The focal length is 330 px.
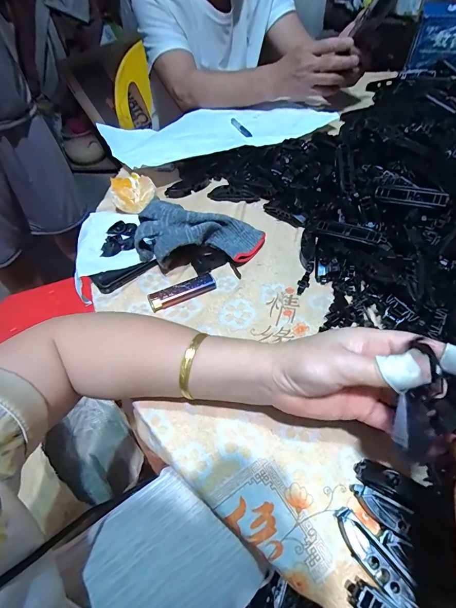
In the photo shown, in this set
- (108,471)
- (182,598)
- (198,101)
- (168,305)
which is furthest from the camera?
(198,101)

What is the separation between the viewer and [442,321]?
1.015 feet

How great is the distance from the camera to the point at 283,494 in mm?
256

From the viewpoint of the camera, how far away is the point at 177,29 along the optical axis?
841 millimetres

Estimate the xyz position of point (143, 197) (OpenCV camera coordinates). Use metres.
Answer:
(-0.125, -0.157, 0.487)

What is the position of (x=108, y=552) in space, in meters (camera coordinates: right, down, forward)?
(-0.109, 0.228, 0.304)

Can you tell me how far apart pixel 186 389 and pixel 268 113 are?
68.9cm

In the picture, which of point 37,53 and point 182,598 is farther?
point 37,53

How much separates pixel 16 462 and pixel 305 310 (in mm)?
293

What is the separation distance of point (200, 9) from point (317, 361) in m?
1.01

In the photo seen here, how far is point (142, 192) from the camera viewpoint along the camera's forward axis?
1.584 feet

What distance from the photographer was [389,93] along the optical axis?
0.72 metres

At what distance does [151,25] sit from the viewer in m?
0.83

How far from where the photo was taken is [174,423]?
29.4 centimetres

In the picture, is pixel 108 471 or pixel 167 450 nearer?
pixel 167 450

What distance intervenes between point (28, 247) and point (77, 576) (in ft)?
4.39

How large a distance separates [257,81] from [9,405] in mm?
809

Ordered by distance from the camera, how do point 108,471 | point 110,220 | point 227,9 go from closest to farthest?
point 110,220 → point 108,471 → point 227,9

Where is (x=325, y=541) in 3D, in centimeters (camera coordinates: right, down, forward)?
(7.0, 17.0, 23.7)

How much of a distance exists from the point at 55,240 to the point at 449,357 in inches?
57.15

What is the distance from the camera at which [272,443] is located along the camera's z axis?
10.98 inches

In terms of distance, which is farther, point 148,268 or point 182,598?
point 148,268

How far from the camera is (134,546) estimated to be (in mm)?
292
